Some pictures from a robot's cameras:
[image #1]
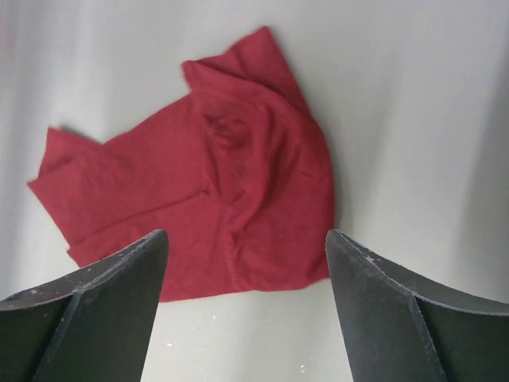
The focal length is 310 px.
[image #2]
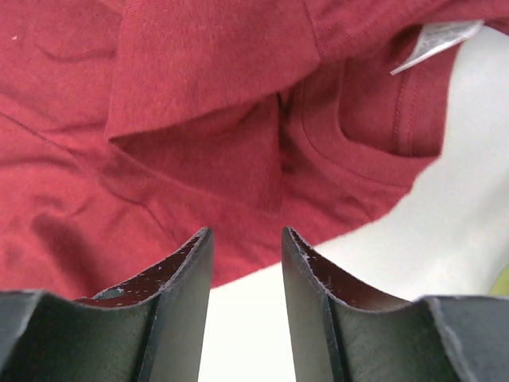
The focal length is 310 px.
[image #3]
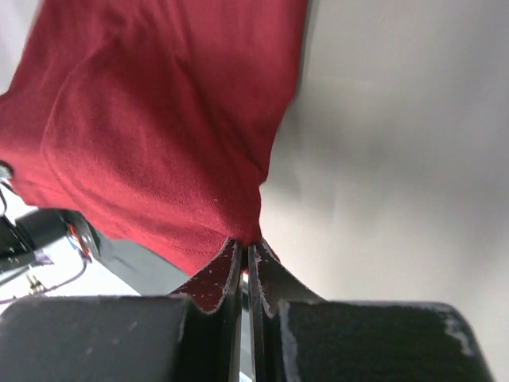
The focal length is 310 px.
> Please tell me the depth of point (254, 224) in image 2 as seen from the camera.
The camera sees point (254, 224) in image 2 at a depth of 0.194 m.
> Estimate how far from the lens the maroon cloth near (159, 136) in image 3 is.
The maroon cloth near (159, 136) in image 3 lies at roughly 0.157 m from the camera.
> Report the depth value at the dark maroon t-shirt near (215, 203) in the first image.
From the lens, the dark maroon t-shirt near (215, 203) in the first image is about 0.347 m away.
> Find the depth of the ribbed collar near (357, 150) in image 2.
The ribbed collar near (357, 150) in image 2 lies at roughly 0.168 m from the camera.
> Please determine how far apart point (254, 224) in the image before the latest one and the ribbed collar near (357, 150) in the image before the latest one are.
Going straight from point (254, 224) in the image before the latest one to the ribbed collar near (357, 150) in the image before the latest one covers 0.074 m.
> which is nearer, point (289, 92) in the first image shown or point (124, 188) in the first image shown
Checking point (289, 92) in the first image shown against point (124, 188) in the first image shown, the one with less depth is point (289, 92) in the first image shown.
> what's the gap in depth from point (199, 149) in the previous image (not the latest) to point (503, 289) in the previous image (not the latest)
From the camera, point (503, 289) in the previous image (not the latest) is more distant than point (199, 149) in the previous image (not the latest) by 0.064 m.
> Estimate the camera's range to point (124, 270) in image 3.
Seen from the camera, point (124, 270) in image 3 lies at a depth of 0.464 m.
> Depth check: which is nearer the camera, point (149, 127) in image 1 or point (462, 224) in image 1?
Measured from the camera, the closer of point (149, 127) in image 1 and point (462, 224) in image 1 is point (462, 224) in image 1.
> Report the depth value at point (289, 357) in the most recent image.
The photo places point (289, 357) in the most recent image at a depth of 0.031 m.
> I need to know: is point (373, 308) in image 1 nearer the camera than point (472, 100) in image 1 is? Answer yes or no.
Yes.
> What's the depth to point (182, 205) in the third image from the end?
Seen from the camera, point (182, 205) in the third image from the end lies at a depth of 0.365 m.
